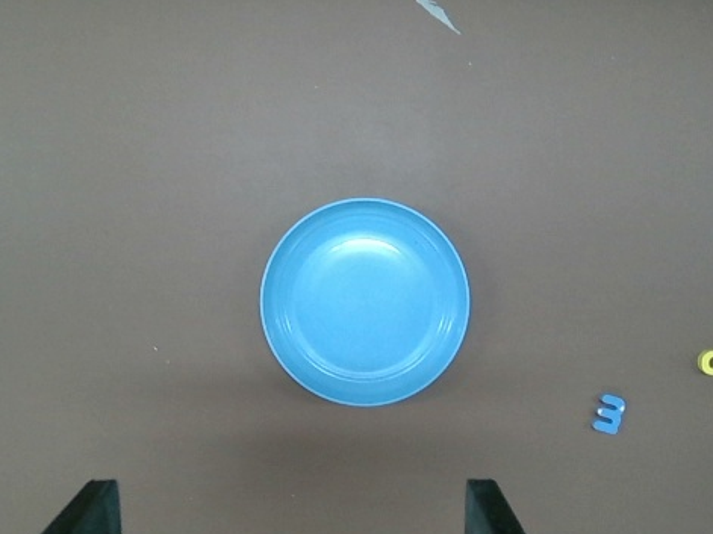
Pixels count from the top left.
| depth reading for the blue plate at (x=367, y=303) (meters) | 0.57 |
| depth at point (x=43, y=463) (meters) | 0.58 |
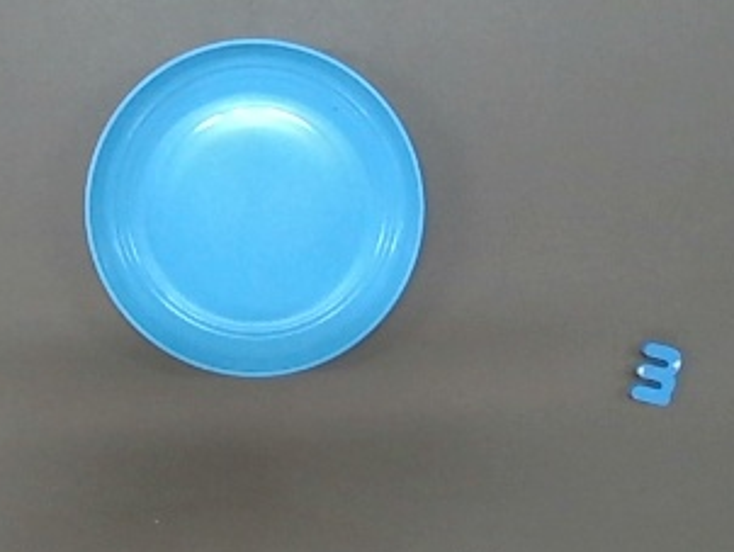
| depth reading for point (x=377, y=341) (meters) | 0.59 |
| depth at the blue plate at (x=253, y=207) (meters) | 0.56 |
